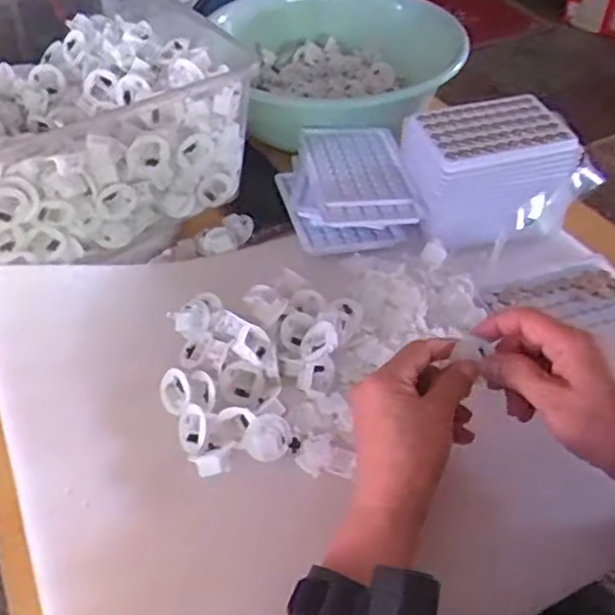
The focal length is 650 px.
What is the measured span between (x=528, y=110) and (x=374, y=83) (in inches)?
9.94

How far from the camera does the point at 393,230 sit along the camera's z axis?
0.59 meters

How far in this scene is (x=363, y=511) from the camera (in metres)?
0.38

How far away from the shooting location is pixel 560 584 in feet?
1.36

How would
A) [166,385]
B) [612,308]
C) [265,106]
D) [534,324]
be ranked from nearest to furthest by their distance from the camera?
[534,324], [166,385], [612,308], [265,106]

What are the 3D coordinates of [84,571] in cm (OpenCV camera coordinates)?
(-13.1, 15.5, 38.1)

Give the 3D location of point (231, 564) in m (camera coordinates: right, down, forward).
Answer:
(-0.048, 0.163, 0.410)

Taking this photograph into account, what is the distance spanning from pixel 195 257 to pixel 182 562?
28.9 cm

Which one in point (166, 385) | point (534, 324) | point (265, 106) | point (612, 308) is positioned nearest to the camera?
point (534, 324)

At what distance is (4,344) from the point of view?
456 mm

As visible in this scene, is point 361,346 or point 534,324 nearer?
point 534,324

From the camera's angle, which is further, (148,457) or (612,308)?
(612,308)

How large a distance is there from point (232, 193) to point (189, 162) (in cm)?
6.7

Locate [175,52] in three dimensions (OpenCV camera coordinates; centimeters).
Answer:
(-11.8, -22.8, 57.6)

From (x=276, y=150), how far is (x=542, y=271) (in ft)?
1.04

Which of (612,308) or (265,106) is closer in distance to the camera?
(612,308)

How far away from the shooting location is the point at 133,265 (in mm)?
544

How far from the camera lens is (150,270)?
1.791 feet

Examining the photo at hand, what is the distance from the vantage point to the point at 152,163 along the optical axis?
508 millimetres

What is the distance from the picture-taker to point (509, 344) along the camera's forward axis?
440mm

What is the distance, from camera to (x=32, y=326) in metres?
0.47

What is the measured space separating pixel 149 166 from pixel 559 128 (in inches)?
13.73

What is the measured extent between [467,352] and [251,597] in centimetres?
21.3
